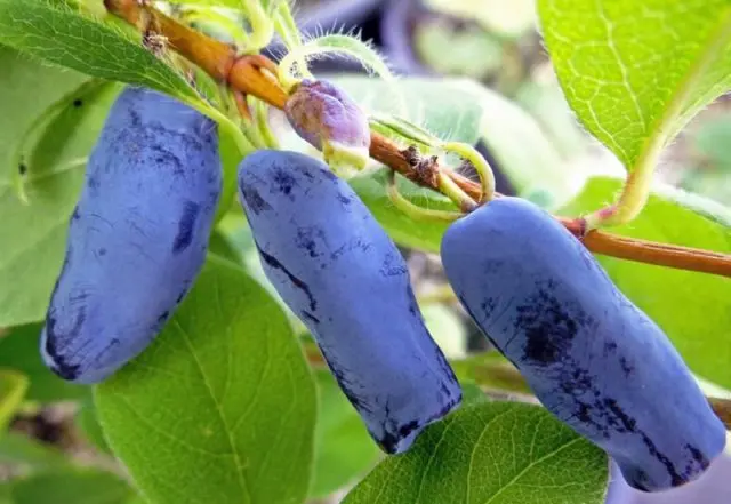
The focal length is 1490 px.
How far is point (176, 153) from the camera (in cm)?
12.4
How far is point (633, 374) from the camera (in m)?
0.108
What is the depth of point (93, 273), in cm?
12.2
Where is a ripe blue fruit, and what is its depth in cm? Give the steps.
Location: (348, 293)
Edge pixels: (264, 151), (426, 425)
Span in the image = sqrt((426 - 264)^2 + (425 - 151)^2) = 318 px
True span: about 2.4 cm
Depth = focal length * true span / span in the image = 1490 * 2.4 / 318 = 11.2 cm
